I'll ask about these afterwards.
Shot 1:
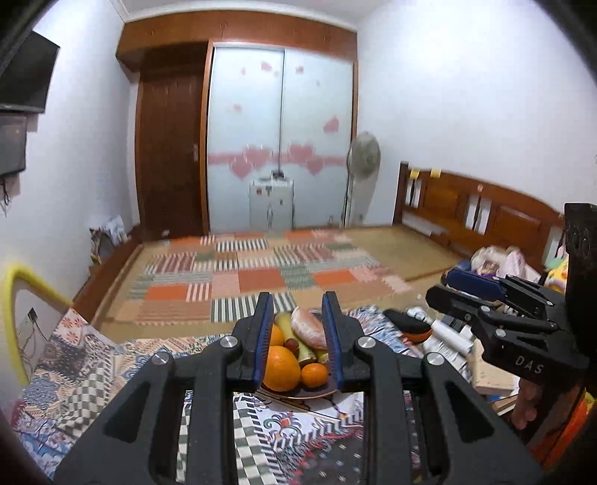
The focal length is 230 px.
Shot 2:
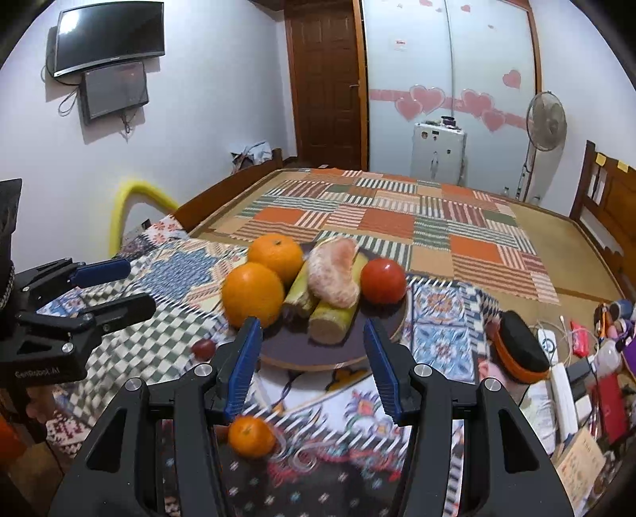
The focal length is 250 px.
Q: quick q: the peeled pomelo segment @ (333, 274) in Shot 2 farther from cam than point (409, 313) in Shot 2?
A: No
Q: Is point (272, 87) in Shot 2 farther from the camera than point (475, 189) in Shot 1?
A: Yes
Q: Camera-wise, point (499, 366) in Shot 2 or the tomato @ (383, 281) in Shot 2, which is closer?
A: The tomato @ (383, 281) in Shot 2
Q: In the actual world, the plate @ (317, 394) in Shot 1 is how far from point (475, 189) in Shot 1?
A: 1.39 m
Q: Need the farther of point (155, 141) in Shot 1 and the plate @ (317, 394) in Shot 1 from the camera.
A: Point (155, 141) in Shot 1
